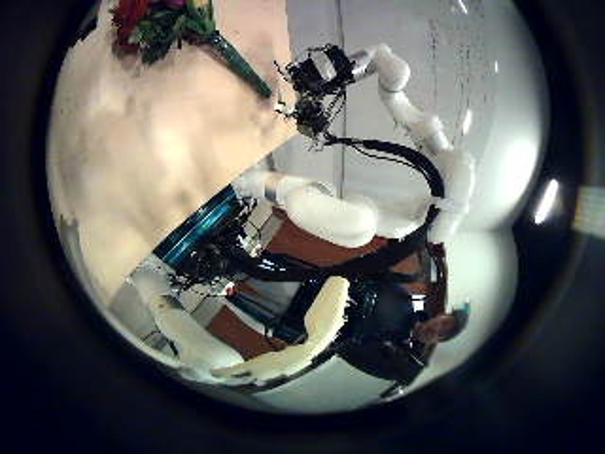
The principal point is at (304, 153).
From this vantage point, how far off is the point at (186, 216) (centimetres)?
26.6 centimetres
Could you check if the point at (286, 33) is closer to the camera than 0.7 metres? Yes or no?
Yes
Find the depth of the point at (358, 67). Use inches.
12.1 inches
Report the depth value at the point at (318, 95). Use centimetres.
33.0 centimetres
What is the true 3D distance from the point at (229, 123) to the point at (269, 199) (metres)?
0.239 metres
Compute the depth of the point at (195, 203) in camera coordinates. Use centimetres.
29.2 centimetres
